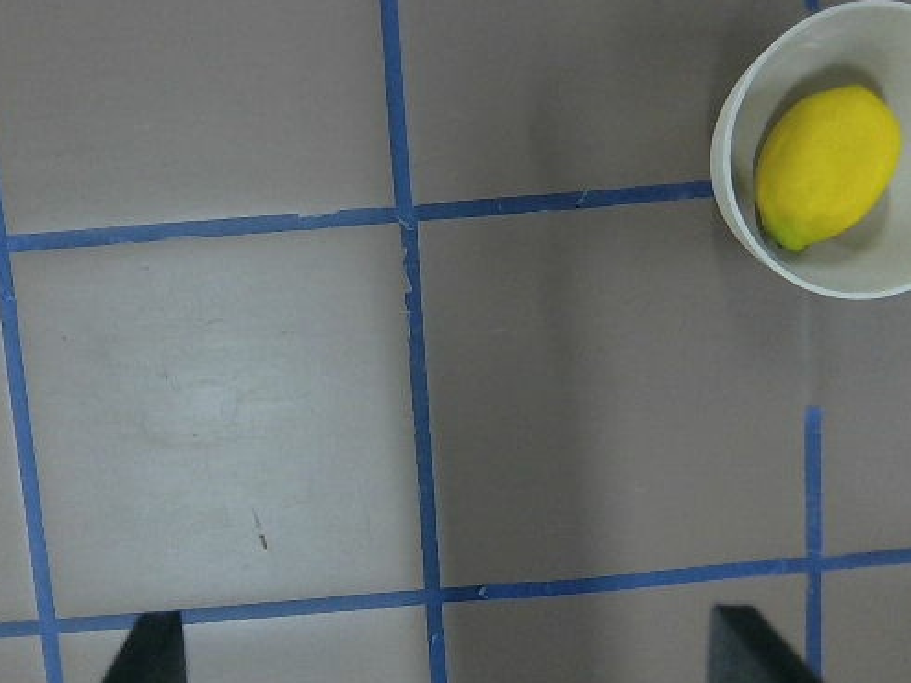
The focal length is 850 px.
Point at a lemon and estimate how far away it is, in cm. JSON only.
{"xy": [834, 146], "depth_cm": 44.1}
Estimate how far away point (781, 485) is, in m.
0.528
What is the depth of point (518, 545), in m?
0.530
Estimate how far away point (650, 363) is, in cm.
51.6
